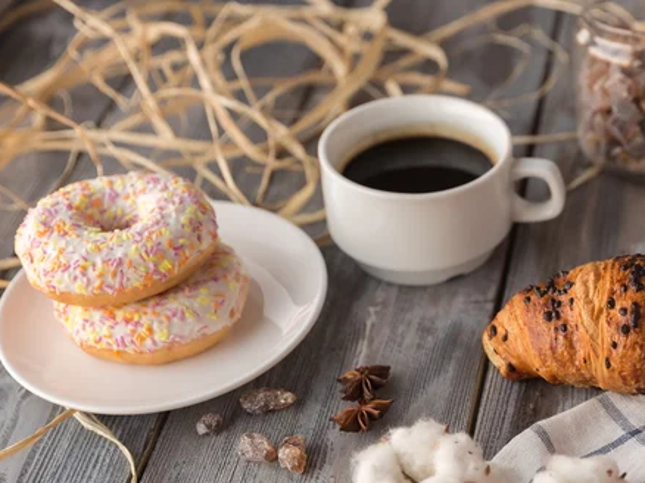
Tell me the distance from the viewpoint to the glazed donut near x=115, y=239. 0.674m
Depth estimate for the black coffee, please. 0.773m
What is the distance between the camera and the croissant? 0.656m
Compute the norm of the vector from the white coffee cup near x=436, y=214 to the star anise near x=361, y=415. 0.104m
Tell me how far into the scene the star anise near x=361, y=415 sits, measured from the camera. 0.681m
